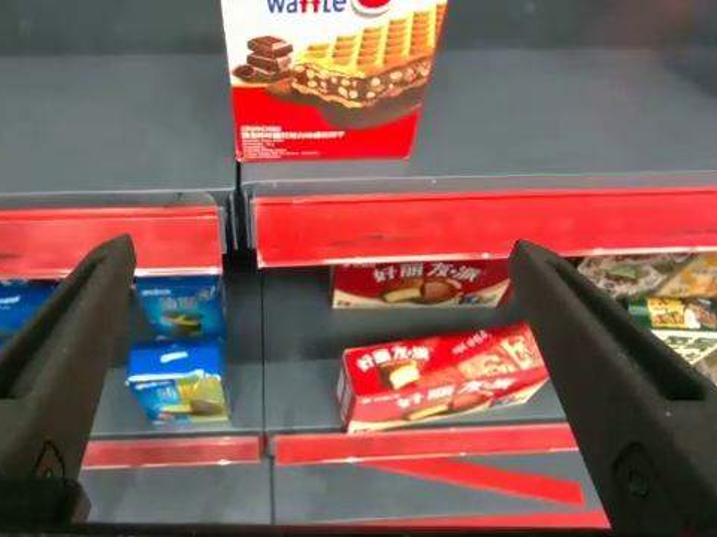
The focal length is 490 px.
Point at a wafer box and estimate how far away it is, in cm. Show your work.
Position in the image: (330, 58)
Edge pixels: (232, 80), (426, 80)
Size in pixels = 426 - 232 = 194 px
Actual size ≈ 9.7 cm
Distance = focal length * actual size / size in pixels = 490 * 9.7 / 194 = 24.5 cm
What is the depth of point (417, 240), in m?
0.288
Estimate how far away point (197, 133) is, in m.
0.299
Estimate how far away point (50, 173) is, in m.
0.280
